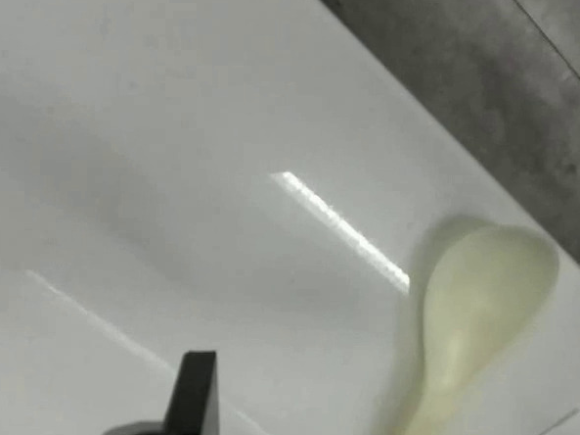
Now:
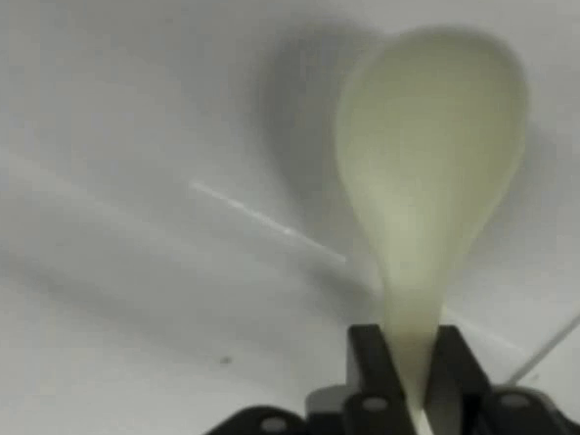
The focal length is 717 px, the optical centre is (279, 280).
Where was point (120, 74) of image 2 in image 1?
[165, 237]
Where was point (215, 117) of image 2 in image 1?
[232, 280]
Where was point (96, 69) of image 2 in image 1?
[146, 230]
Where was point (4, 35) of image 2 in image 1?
[75, 192]
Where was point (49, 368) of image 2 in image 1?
out of view
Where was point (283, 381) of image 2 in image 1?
out of view
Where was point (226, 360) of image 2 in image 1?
out of view
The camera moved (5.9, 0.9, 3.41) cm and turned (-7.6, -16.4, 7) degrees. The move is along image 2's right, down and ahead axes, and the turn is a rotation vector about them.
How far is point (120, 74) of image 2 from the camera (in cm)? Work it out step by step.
In image 1: (165, 237)
Lens distortion: small
With the camera's turn undone = (165, 237) rotated by (7.6, 16.4, -7) degrees = (361, 142)
Disparity in x = 361 - 120 = 241 px
Pixels from centre = 361 - 279 = 82 px
Depth = (focal length * move right - pixels from centre * move ahead) / disparity = (717 * 5.9 - 82 * 3.41) / 241 = (4230.3 - 279.62) / 241 = 3950.68 / 241 = 16.4 cm
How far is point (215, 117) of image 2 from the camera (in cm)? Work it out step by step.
In image 1: (232, 280)
Lens distortion: small
With the camera's turn undone = (232, 280) rotated by (7.6, 16.4, -7) degrees = (435, 176)
Disparity in x = 435 - 215 = 220 px
Pixels from centre = 435 - 279 = 156 px
Depth = (focal length * move right - pixels from centre * move ahead) / disparity = (717 * 5.9 - 156 * 3.41) / 220 = (4230.3 - 531.96) / 220 = 3698.34 / 220 = 16.8 cm
